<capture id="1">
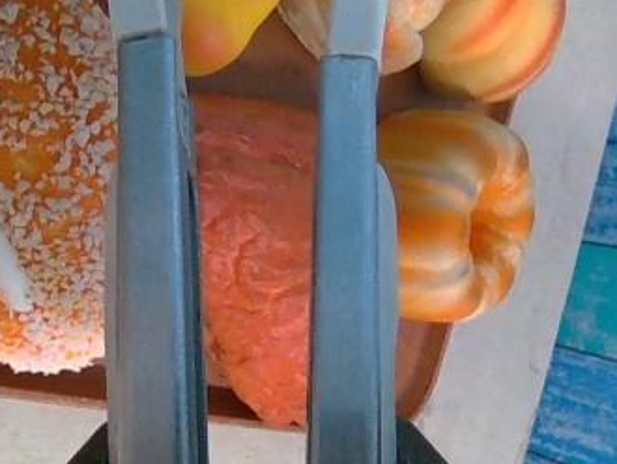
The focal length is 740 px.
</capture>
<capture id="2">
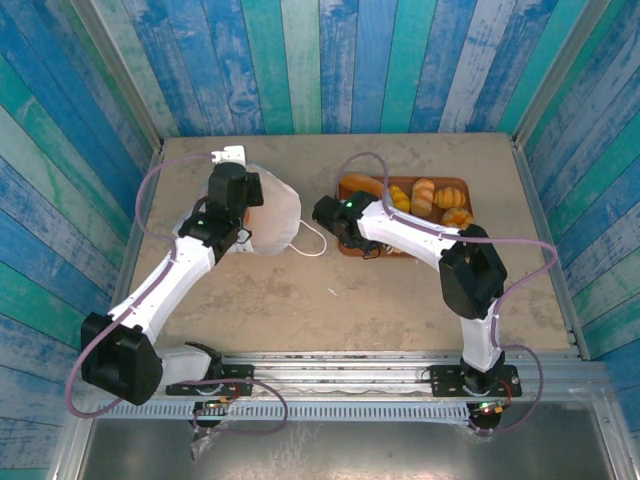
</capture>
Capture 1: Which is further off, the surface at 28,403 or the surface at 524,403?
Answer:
The surface at 524,403.
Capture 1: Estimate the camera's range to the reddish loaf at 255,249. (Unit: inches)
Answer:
About 8.1 inches.
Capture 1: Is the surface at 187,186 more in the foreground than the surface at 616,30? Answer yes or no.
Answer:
Yes.
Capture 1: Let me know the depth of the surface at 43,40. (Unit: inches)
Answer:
About 5.3 inches.
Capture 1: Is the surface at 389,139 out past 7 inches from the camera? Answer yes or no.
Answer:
Yes.
